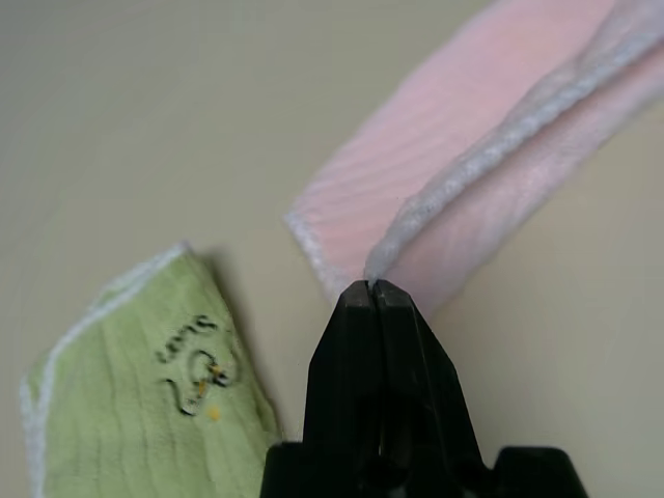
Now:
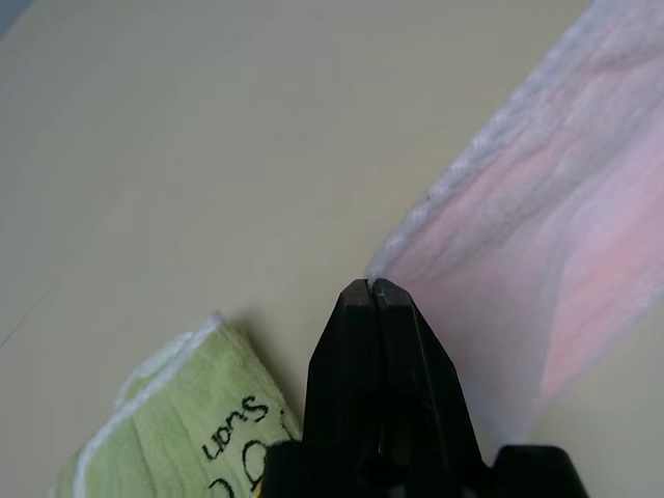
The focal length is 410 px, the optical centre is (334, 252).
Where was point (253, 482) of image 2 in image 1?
[195, 384]
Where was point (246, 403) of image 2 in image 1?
[199, 320]
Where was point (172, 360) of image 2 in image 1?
[141, 277]
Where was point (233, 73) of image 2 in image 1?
[235, 27]
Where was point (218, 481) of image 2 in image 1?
[166, 381]
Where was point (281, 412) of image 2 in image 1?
[228, 331]
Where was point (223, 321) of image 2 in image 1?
[190, 249]
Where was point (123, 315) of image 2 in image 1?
[104, 239]
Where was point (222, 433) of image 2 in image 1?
[175, 342]
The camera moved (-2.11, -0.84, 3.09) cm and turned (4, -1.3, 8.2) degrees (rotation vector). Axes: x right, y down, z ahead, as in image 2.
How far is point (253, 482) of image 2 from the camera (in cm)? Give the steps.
In image 1: (195, 384)
Lens distortion: small
Without the rotation = (195, 384) rotated by (-4, 1.3, -8.2) degrees = (224, 434)
Disparity in y = 434 − 482 = -48 px
Pixels from centre = 434 − 252 = 182 px
Depth = (focal length × move down − pixels from centre × move ahead) ÷ disparity = (410 × (-0.84) − 182 × 3.09) ÷ (-48) = (-344.4 − 562.38) ÷ (-48) = -906.78 ÷ (-48) = 18.9 cm
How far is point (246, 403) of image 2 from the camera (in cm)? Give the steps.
In image 1: (199, 320)
Lens distortion: small
Without the rotation = (199, 320) rotated by (-4, 1.3, -8.2) degrees = (220, 367)
Disparity in y = 367 − 403 = -36 px
Pixels from centre = 367 − 252 = 115 px
Depth = (focal length × move down − pixels from centre × move ahead) ÷ disparity = (410 × (-0.84) − 115 × 3.09) ÷ (-36) = (-344.4 − 355.35) ÷ (-36) = -699.75 ÷ (-36) = 19.4 cm
